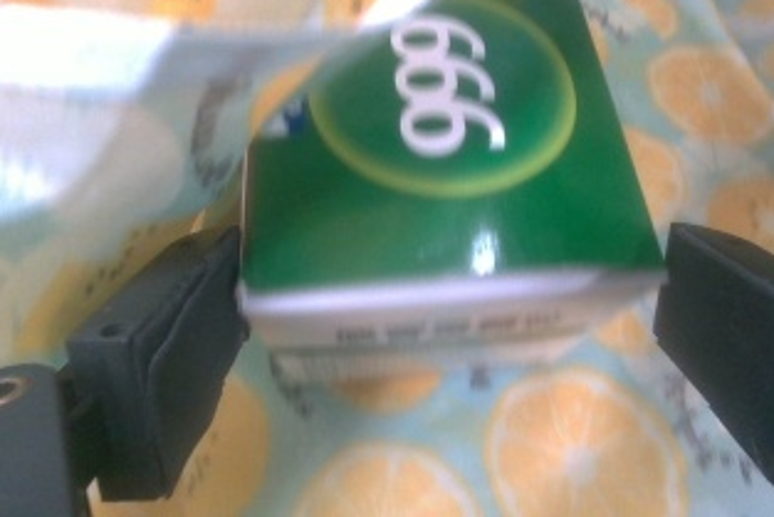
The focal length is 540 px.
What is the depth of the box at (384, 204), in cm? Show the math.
Real size ≈ 6.2 cm
Opposite edges: (247, 249), (618, 128)
Apparent size = √((618 - 247)² + (249 - 128)²) = 390 px
Distance from the camera = focal length × real size / apparent size = 540 × 6.2 / 390 = 8.6 cm
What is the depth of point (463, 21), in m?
0.095
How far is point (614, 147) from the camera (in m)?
0.086
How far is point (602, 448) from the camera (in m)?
0.145
